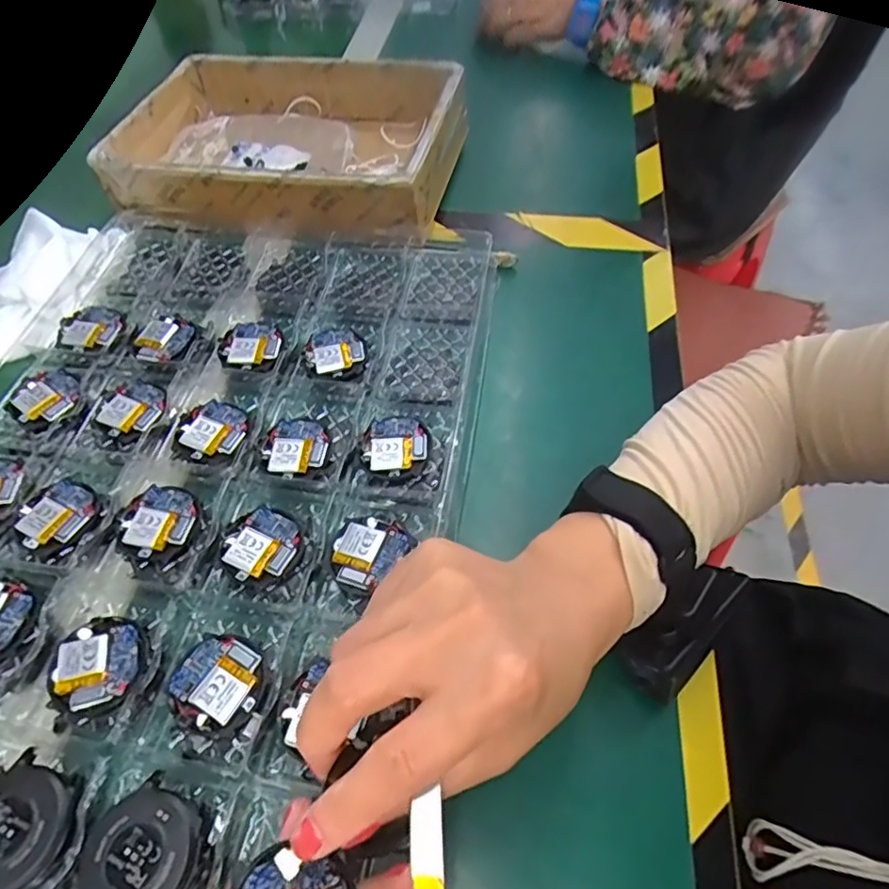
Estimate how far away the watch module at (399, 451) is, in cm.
33.9
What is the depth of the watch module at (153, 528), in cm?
31.6
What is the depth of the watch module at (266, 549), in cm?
30.9
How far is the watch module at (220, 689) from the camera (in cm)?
27.1
